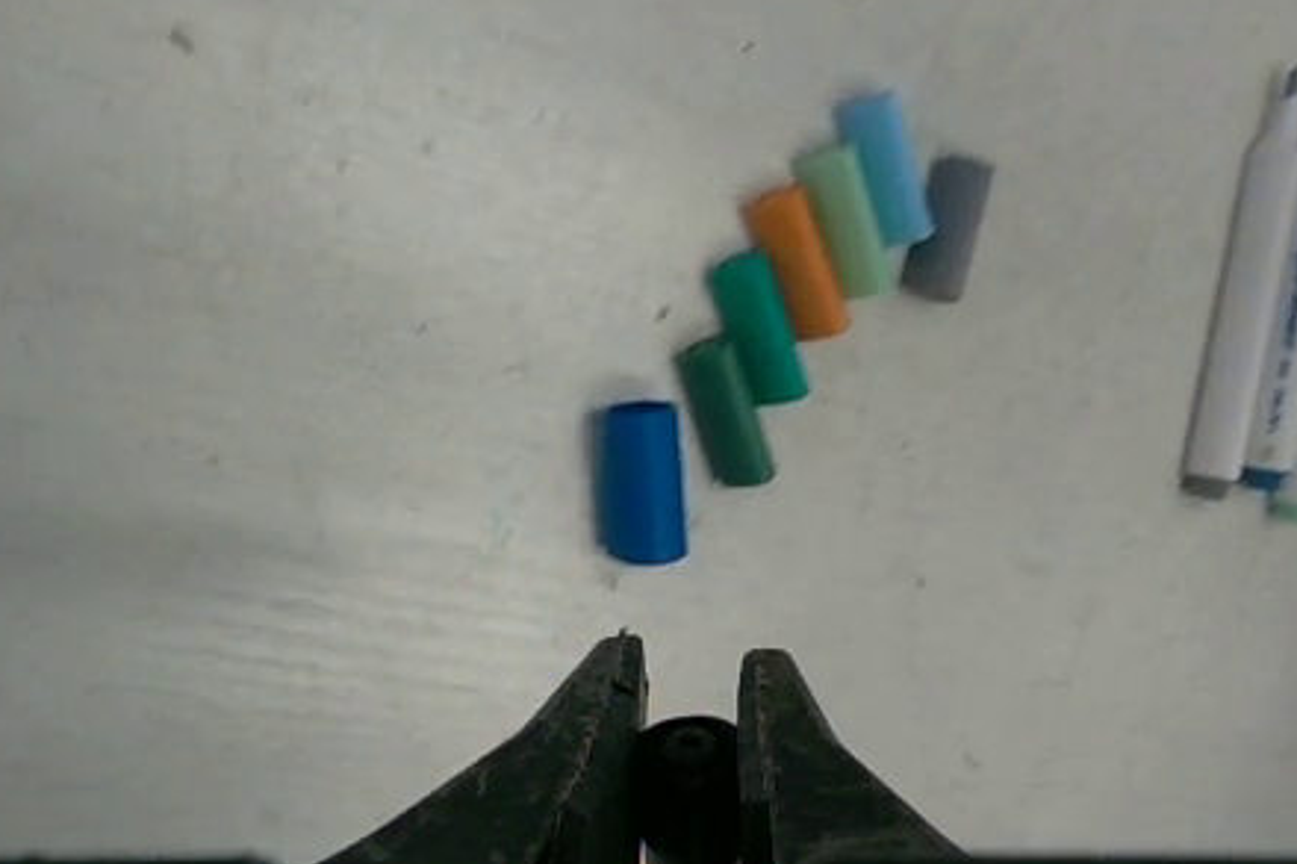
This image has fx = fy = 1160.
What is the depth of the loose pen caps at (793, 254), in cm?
22.9
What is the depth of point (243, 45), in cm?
18.5
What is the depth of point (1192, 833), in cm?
36.0
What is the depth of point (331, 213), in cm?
19.8
